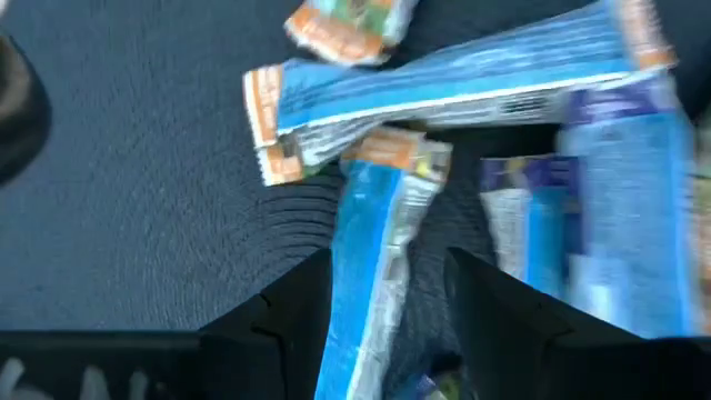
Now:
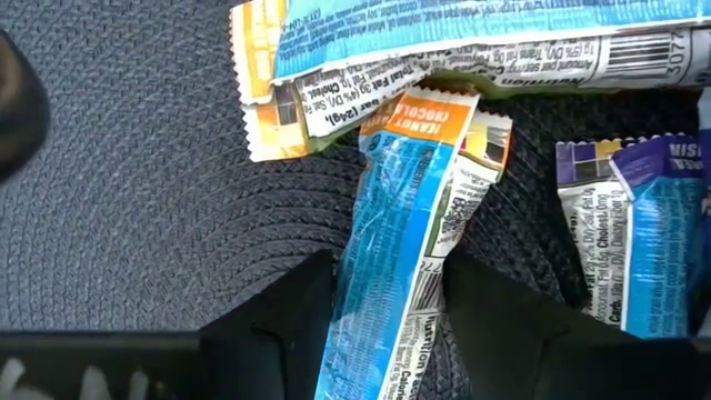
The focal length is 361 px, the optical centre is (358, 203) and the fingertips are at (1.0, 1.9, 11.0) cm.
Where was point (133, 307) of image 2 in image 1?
[181, 288]
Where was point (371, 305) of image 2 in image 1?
[352, 278]
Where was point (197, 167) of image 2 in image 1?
[222, 184]
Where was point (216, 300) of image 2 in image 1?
[243, 281]
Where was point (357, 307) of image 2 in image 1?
[342, 280]
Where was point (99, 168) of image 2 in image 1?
[148, 186]
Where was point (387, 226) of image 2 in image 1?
[359, 226]
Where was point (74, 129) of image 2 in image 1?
[127, 158]
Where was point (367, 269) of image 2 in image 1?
[349, 253]
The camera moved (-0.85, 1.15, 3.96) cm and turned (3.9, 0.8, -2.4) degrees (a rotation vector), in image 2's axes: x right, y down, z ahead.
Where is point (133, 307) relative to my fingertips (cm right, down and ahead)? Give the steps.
In image 1: (181, 288)
Lens distortion: small
Corrected for the turn = (181, 288) rotated by (-3.9, -0.8, 2.4) degrees = (167, 307)
Parallax in x = 167 − 133 = 34 px
Pixels from centre = 167 − 358 = -191 px
Depth = (focal length × move right − pixels from centre × move ahead) ÷ parallax = (361 × (-0.85) − (-191) × 3.96) ÷ 34 = (-306.85 − (-756.36)) ÷ 34 = 449.51 ÷ 34 = 13.2 cm
Right of the camera = (x − centre x) × depth ÷ focal length = (133 − 358) × 13.2 ÷ 361 = -8.2 cm
Down from the camera = (y − centre y) × depth ÷ focal length = (307 − 203) × 13.2 ÷ 361 = 3.8 cm
From the fingertips = (right, down, depth) − fingertips = (-8.2, 3.8, 13.2) − (1.0, 1.9, 11.0) = (-9.2, 1.9, 2.2) cm
Between the fingers? no
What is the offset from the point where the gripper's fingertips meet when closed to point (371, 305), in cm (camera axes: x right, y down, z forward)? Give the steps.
In image 1: (352, 278)
Lens distortion: small
Corrected for the turn = (352, 278) rotated by (-3.9, -0.8, 2.4) degrees = (343, 304)
Parallax in x = 343 − 371 = -28 px
Pixels from centre = 343 − 358 = -15 px
Depth = (focal length × move right − pixels from centre × move ahead) ÷ parallax = (361 × (-0.85) − (-15) × 3.96) ÷ (-28) = (-306.85 − (-59.4)) ÷ (-28) = -247.45 ÷ (-28) = 8.8 cm
Right of the camera = (x − centre x) × depth ÷ focal length = (371 − 358) × 8.8 ÷ 361 = 0.3 cm
Down from the camera = (y − centre y) × depth ÷ focal length = (305 − 203) × 8.8 ÷ 361 = 2.5 cm
From the fingertips = (right, down, depth) − fingertips = (0.3, 2.5, 8.8) − (1.0, 1.9, 11.0) = (-0.7, 0.6, -2.2) cm
Between the fingers? yes
